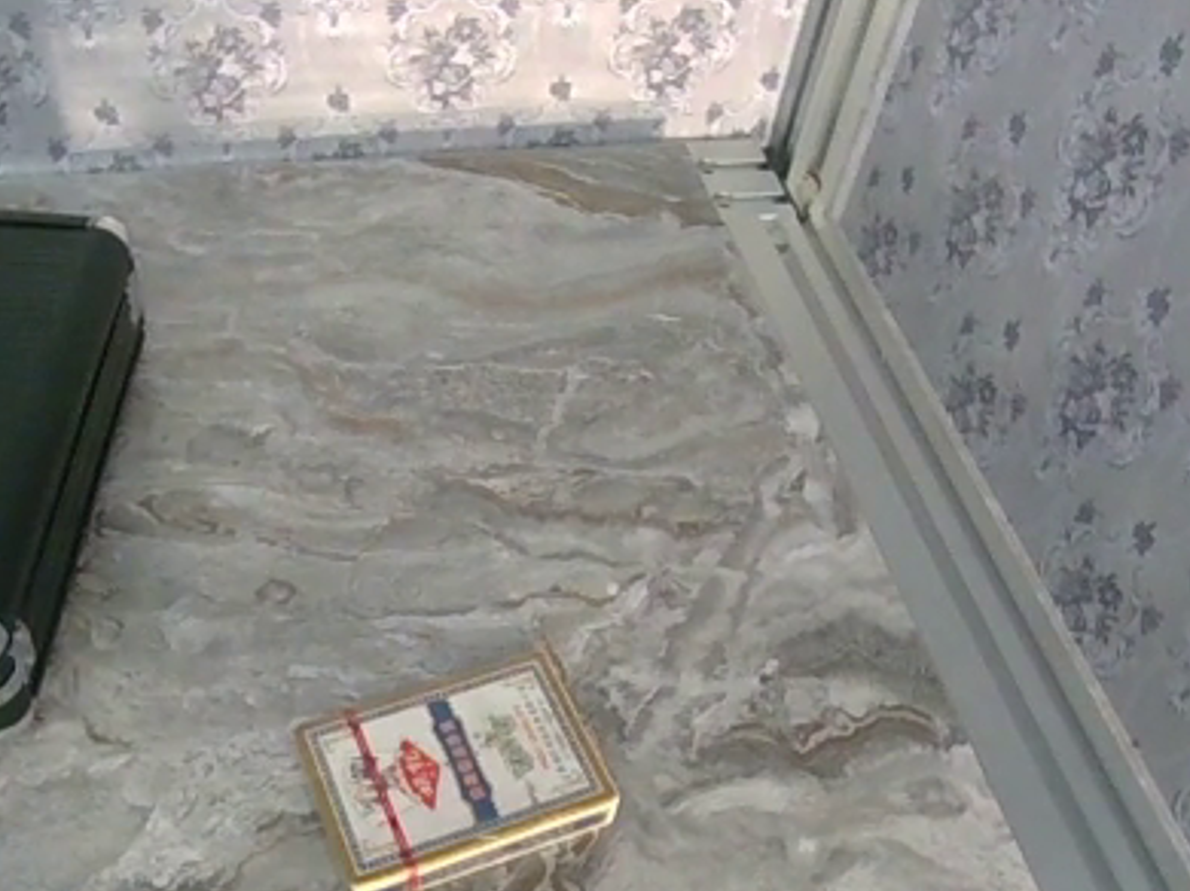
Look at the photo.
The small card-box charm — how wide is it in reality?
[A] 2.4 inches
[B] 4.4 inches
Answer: A
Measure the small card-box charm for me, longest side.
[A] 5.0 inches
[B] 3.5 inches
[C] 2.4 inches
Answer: B
